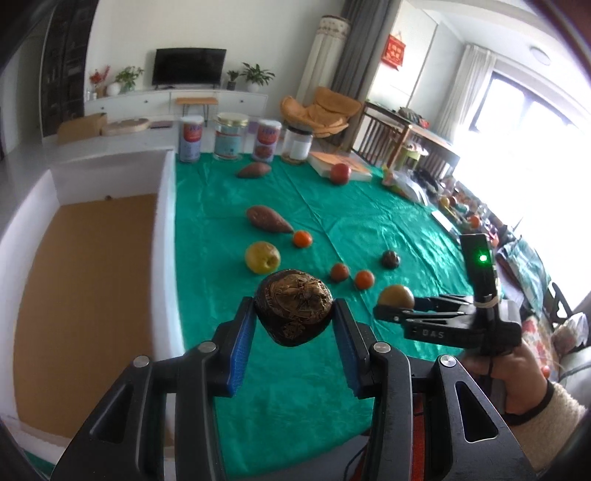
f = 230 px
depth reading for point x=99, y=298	0.224 m.
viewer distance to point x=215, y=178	0.514 m.
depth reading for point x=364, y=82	2.116 m.
